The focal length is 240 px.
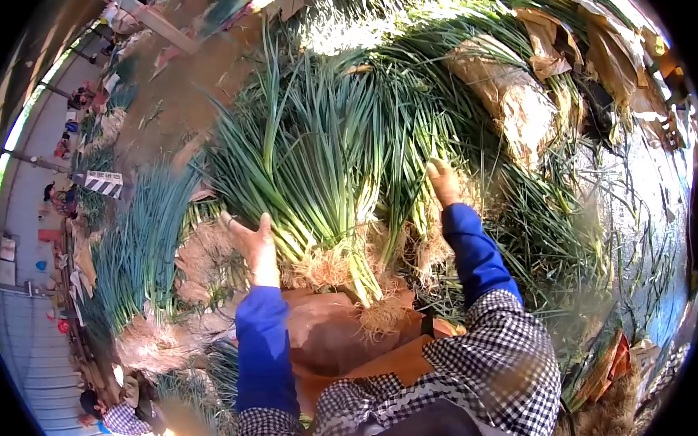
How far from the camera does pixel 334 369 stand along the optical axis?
1.500ft

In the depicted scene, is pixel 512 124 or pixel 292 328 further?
pixel 512 124

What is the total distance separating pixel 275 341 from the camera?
373 mm

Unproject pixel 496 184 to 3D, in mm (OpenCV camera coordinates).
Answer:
(528, -118, 731)

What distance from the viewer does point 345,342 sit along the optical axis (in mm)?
438

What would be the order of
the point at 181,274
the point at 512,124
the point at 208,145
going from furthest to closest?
the point at 208,145 > the point at 181,274 > the point at 512,124

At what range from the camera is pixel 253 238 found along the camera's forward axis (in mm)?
437

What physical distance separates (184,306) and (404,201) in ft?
2.922

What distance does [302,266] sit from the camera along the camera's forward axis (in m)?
0.554

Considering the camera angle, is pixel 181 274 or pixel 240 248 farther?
pixel 181 274

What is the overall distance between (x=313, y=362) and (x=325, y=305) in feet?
0.442

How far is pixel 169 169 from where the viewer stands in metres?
0.837

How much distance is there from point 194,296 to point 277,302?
20.71 inches

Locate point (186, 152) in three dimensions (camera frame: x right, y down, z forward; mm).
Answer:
(-724, -294, 863)

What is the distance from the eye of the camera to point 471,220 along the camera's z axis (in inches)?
18.04

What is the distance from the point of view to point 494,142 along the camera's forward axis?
67.1cm

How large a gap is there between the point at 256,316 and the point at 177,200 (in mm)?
617

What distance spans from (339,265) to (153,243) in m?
0.730

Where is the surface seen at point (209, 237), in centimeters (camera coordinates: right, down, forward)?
(-44.4, 6.2, 66.8)

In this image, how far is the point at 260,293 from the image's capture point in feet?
1.324

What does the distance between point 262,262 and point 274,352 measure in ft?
0.561

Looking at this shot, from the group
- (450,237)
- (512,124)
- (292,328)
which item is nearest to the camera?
(292,328)
